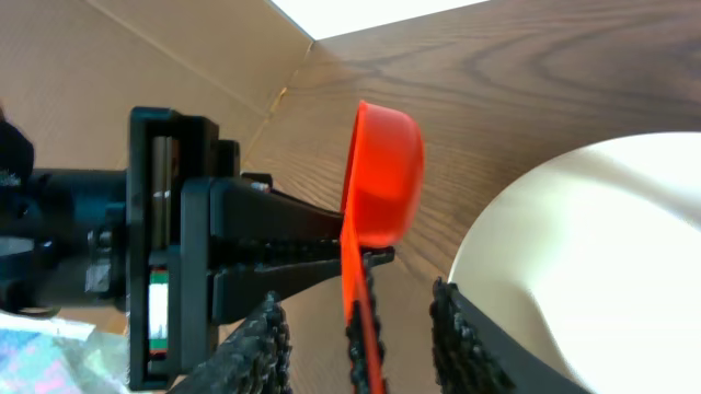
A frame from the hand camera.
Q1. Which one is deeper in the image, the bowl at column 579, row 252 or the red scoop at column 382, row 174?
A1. the bowl

